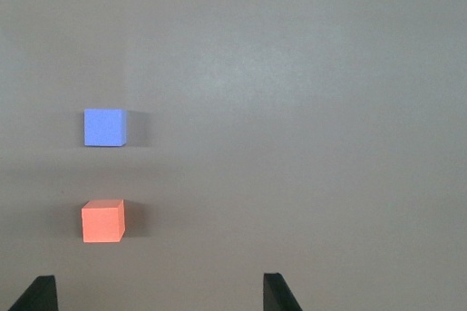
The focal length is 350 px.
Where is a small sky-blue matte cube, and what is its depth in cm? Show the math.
Position in the image: (105, 124)
Edge pixels: (84, 127), (126, 127)
Span in the image = 126 − 84 = 42 px
Physical span ≈ 6.7 cm
Distance = focal length × physical span ÷ span in the image = 350 × 6.7 ÷ 42 = 55.8 cm
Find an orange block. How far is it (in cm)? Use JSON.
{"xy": [103, 215], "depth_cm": 58.9}
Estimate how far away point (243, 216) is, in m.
0.652
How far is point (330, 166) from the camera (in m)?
0.640
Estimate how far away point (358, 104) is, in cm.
62.7
